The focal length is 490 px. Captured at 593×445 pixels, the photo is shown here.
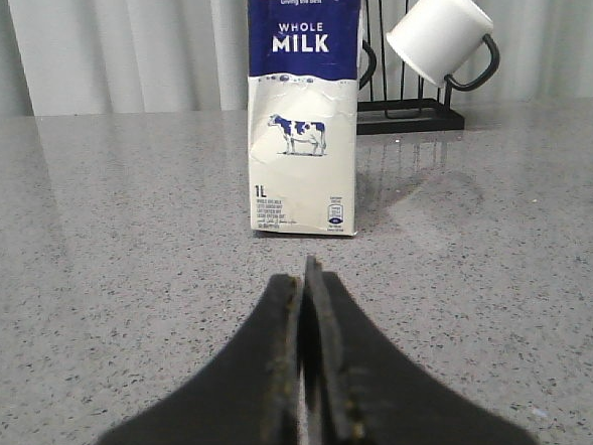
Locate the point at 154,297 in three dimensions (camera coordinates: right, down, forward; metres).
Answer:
(-0.083, 0.044, 0.294)

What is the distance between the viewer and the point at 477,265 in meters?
0.310

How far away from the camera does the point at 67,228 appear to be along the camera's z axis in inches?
15.38

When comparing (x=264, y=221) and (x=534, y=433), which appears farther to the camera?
(x=264, y=221)

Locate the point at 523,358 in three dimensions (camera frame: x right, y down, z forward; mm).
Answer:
(105, 63, 233)

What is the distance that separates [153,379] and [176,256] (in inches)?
4.60

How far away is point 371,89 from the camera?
709 mm

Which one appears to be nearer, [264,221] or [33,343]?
[33,343]

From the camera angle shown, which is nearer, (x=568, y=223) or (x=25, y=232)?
(x=568, y=223)

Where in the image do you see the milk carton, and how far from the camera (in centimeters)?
(302, 105), 31.3 centimeters

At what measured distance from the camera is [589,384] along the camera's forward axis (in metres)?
0.217

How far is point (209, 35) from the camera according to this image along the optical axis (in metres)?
0.743

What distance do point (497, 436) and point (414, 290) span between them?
23.2 centimetres

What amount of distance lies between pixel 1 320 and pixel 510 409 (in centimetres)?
26.3

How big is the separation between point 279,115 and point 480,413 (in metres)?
0.273

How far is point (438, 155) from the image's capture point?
0.513 m

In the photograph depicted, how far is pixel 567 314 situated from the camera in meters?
0.260

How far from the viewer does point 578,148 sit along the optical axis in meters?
0.512
